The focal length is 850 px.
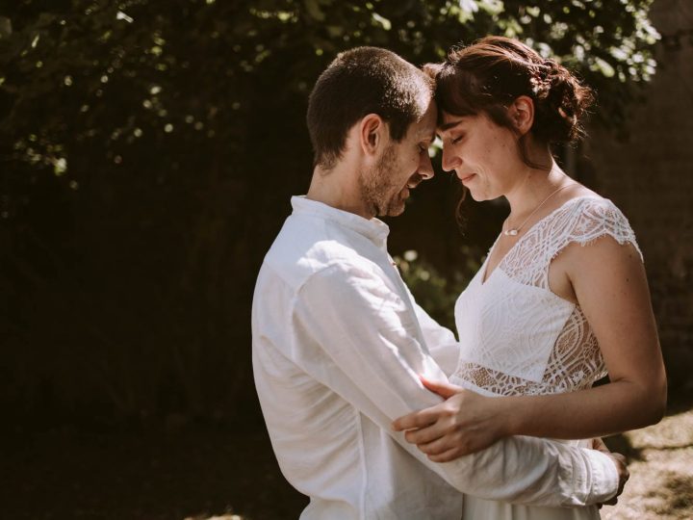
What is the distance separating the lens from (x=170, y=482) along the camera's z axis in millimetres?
6285

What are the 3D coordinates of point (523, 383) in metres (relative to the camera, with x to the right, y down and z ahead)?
(0.44, 0.31, 2.14)

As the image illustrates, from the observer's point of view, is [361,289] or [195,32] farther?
[195,32]

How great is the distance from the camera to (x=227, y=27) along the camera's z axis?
216 inches

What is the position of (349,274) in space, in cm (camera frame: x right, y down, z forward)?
(1, 3, 174)

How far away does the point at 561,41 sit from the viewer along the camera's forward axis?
5.66 metres

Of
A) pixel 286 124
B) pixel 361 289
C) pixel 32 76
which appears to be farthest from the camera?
pixel 286 124

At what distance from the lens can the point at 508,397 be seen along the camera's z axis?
1.83 metres

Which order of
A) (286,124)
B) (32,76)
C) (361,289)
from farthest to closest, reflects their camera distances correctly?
(286,124)
(32,76)
(361,289)

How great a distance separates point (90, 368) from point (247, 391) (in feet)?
5.00

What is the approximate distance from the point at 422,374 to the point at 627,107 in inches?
270

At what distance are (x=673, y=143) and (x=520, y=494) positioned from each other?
23.4 feet

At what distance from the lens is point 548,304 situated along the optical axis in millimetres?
2086

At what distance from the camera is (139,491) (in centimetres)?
613

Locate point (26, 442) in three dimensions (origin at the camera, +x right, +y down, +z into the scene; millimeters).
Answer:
(-2822, 1608, 7483)

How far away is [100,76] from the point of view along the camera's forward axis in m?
5.54

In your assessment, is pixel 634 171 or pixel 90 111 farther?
pixel 634 171

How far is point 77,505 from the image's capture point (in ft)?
19.3

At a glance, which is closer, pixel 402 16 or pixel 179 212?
pixel 402 16

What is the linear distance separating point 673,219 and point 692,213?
0.58 ft

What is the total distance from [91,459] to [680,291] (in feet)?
18.3

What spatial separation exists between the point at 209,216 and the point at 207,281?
24.4 inches

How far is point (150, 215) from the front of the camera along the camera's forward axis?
806cm
